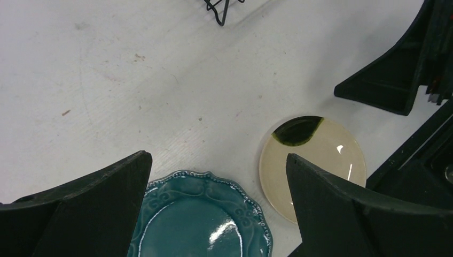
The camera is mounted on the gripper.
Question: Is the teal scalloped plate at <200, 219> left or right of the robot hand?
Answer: Left!

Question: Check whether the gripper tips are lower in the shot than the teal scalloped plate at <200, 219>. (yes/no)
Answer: No.

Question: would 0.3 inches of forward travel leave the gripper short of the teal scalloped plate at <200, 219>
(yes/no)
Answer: Yes.

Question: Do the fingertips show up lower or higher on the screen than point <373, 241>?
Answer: Higher.

